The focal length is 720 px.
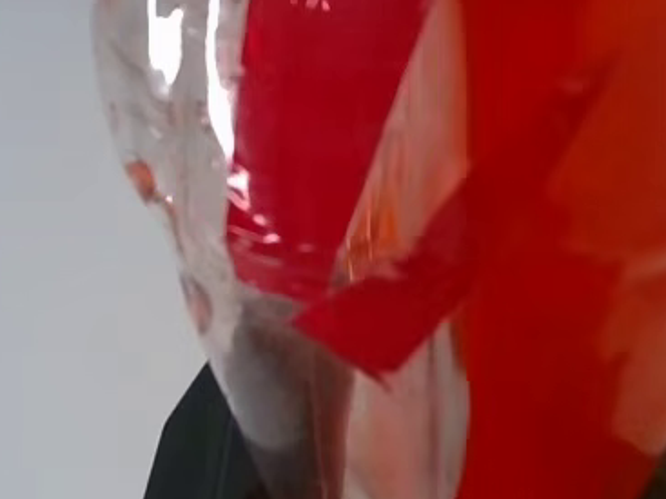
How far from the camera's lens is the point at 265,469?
68 mm

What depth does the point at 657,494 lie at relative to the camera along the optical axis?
67 mm

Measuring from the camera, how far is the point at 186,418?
2.73 inches

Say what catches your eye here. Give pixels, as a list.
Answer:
- bottle (494,189)

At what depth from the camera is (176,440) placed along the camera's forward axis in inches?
2.65

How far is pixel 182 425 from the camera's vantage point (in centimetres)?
6.9
